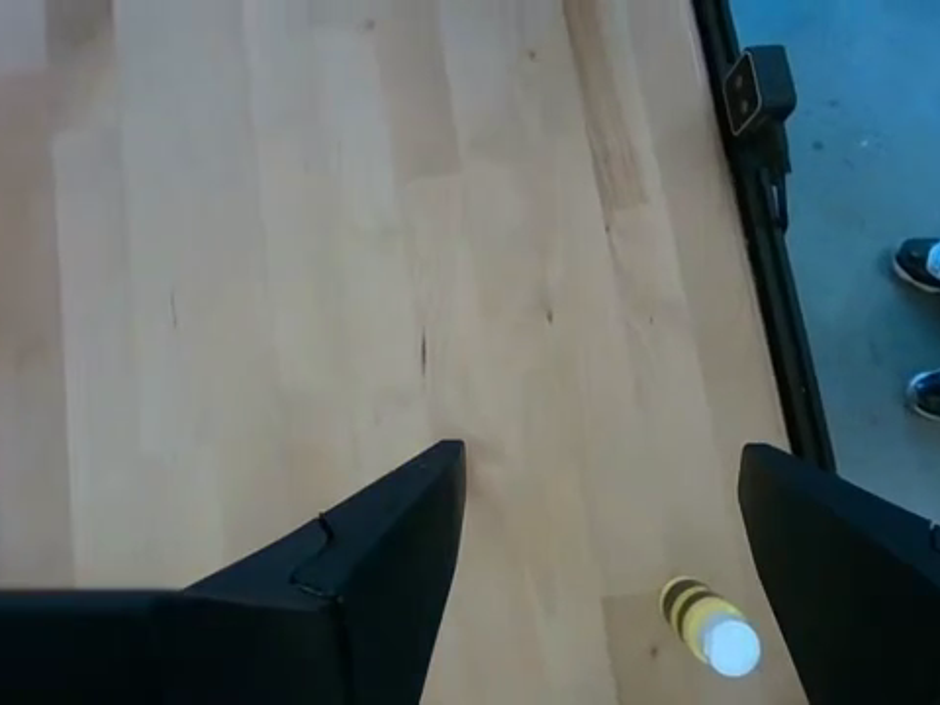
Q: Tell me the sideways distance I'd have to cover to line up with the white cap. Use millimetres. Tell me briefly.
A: Should be 84 millimeters to the right.
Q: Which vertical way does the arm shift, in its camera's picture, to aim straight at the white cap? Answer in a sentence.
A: The answer is down.
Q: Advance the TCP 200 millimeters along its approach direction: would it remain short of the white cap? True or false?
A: false
